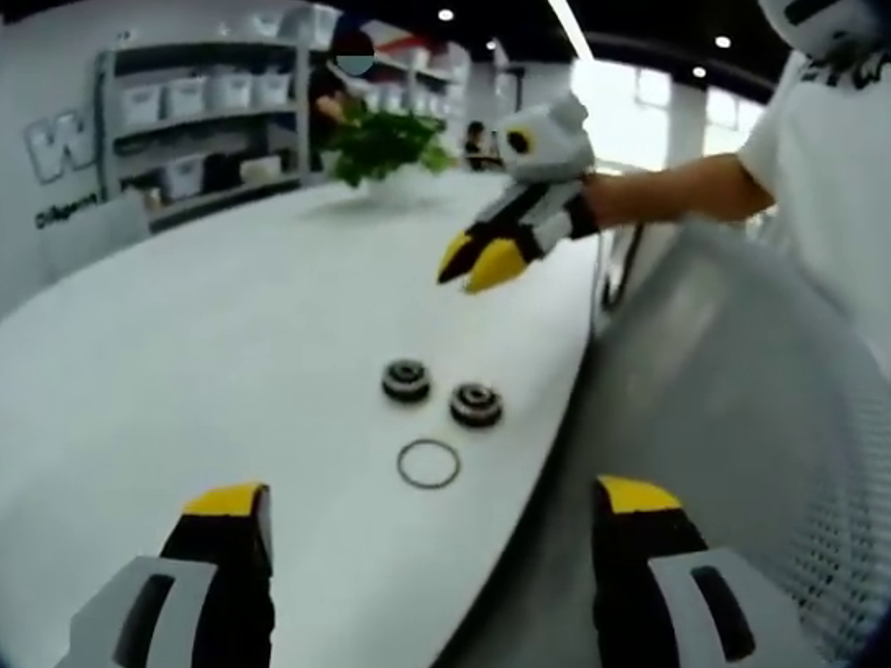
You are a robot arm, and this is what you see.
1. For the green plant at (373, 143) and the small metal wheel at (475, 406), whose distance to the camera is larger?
green plant
